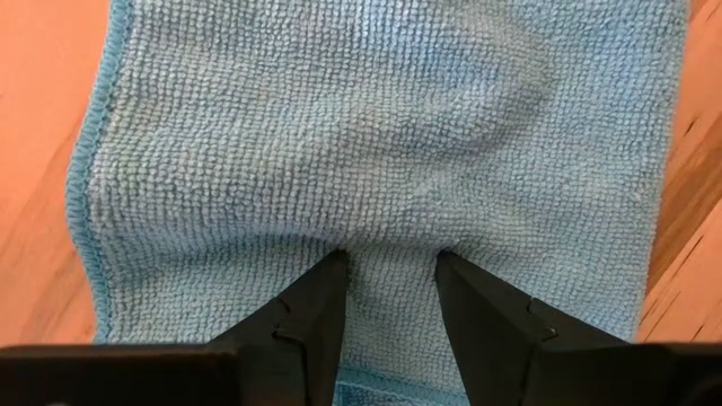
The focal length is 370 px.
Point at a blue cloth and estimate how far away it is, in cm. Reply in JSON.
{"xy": [392, 130], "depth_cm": 9.7}
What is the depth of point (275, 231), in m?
0.102
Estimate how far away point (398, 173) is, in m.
0.101
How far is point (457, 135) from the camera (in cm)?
10.0
